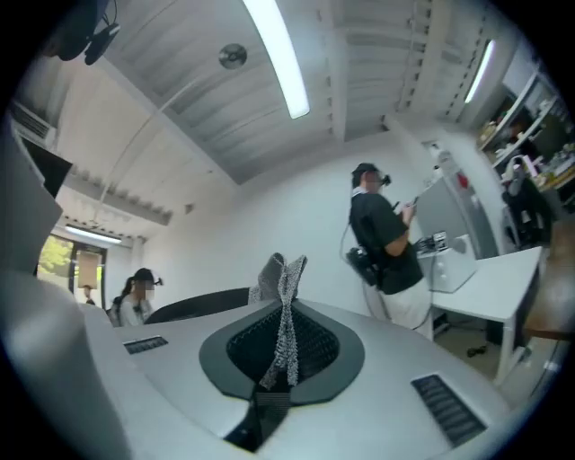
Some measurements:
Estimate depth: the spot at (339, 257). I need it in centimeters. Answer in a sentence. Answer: Seen from the camera, the spot at (339, 257) lies at a depth of 204.9 centimeters.
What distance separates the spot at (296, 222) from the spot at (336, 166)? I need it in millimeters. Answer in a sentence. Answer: The distance of the spot at (296, 222) from the spot at (336, 166) is about 1360 millimeters.
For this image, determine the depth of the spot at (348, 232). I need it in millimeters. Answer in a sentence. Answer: In camera coordinates, the spot at (348, 232) has a depth of 2118 millimeters.
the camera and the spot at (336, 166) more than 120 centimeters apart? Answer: yes
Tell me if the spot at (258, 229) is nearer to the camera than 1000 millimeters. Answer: no
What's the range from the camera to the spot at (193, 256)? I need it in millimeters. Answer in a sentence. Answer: From the viewpoint of this photo, the spot at (193, 256) is 2790 millimeters away.
